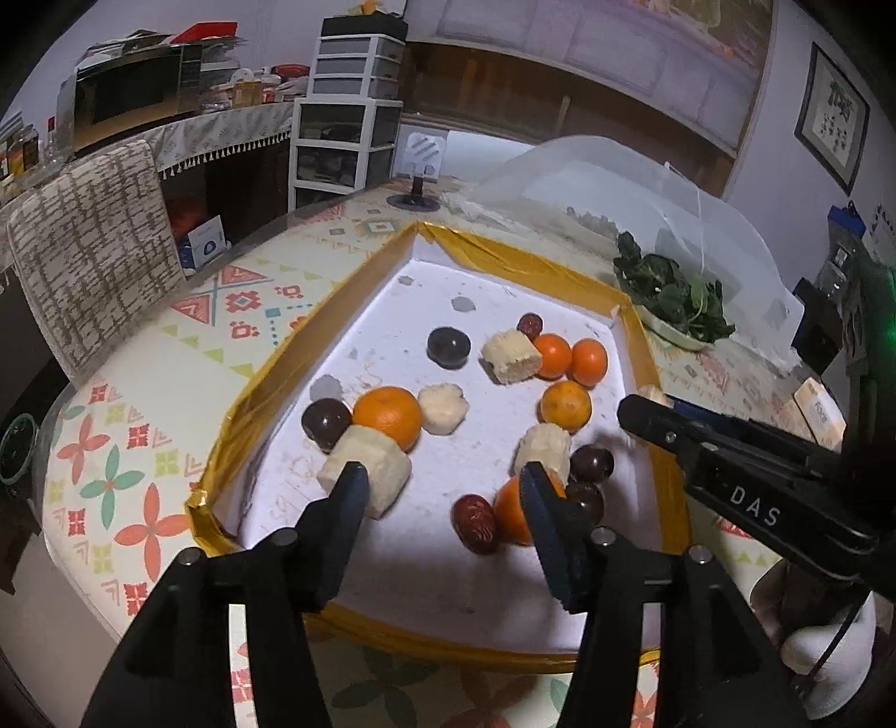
[INFO] farther target (the yellow-rimmed tray, the orange @ (x=390, y=410)): orange
[INFO] depth reading for the banana chunk @ (x=511, y=355) (cm): 22
[INFO] object width the banana chunk @ (x=511, y=355) (cm): 3
